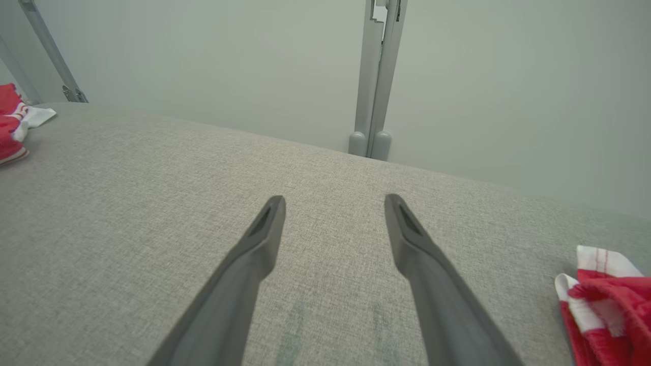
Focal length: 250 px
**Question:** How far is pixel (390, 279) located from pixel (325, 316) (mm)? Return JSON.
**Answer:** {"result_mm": 49}

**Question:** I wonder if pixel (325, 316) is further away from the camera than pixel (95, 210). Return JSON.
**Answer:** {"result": false}

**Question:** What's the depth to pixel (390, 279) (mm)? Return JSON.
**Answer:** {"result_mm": 165}

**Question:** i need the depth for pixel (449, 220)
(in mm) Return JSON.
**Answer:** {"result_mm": 215}

